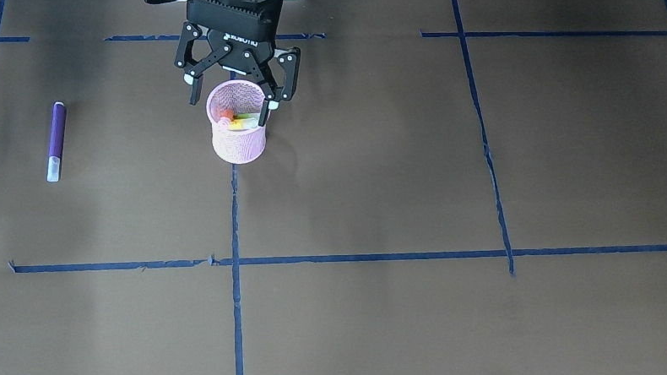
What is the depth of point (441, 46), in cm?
101.2
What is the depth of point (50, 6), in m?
1.009
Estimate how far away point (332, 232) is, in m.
0.858
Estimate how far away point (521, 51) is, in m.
1.010
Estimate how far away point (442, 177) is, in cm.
91.1
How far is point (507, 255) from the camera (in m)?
0.852
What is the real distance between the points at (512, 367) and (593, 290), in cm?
17.8
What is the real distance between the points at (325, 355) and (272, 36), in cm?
42.2
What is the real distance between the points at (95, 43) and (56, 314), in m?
0.454
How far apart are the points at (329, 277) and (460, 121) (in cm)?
35.1
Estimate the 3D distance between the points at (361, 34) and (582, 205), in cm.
45.2
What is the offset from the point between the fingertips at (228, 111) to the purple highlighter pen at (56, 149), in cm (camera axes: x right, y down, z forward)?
-27.0, 3.8, 13.6
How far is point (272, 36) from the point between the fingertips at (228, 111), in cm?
12.0
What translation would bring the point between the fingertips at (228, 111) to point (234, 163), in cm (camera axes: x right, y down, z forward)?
-0.3, 5.9, 14.9
